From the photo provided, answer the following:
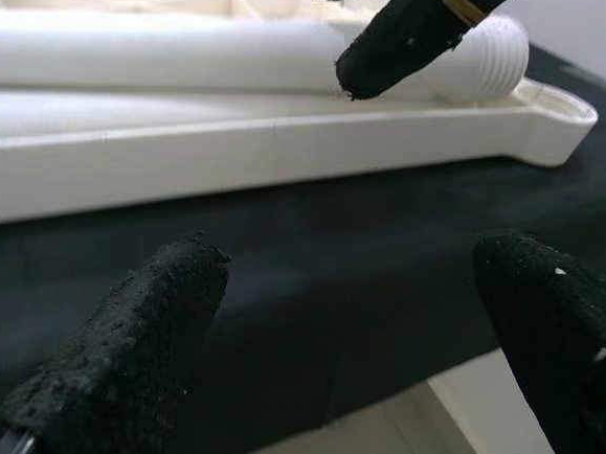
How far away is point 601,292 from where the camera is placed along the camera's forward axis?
6.8 cm

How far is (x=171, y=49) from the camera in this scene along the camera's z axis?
0.526 feet

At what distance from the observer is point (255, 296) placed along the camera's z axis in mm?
145

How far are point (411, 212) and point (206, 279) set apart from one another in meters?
0.13

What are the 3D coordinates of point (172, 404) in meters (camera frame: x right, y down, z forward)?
(-0.022, 0.030, 0.073)

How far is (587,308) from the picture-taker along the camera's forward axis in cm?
6.6

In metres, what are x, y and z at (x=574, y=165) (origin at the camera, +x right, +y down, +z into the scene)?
(0.171, -0.039, 0.265)

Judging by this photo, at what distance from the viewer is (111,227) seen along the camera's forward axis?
155 mm

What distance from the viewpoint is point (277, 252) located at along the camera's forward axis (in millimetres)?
162

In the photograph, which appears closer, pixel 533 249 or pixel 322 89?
pixel 533 249

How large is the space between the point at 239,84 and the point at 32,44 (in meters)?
0.07

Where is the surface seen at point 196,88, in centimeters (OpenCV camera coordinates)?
(-4.2, -5.4, 16.8)

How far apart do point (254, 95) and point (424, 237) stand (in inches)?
3.68

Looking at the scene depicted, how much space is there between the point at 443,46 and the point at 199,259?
0.424 ft

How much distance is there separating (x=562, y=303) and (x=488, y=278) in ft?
0.08

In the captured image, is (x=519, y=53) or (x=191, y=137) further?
(x=519, y=53)

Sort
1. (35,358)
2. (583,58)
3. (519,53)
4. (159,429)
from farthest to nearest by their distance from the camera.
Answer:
1. (583,58)
2. (519,53)
3. (35,358)
4. (159,429)

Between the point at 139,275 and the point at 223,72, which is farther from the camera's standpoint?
the point at 223,72

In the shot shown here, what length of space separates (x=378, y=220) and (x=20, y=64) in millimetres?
143

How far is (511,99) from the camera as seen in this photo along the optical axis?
0.23 metres

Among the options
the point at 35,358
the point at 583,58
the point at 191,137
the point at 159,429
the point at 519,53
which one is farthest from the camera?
the point at 583,58

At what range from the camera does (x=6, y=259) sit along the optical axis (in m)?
0.14

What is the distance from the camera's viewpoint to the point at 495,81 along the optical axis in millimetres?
215
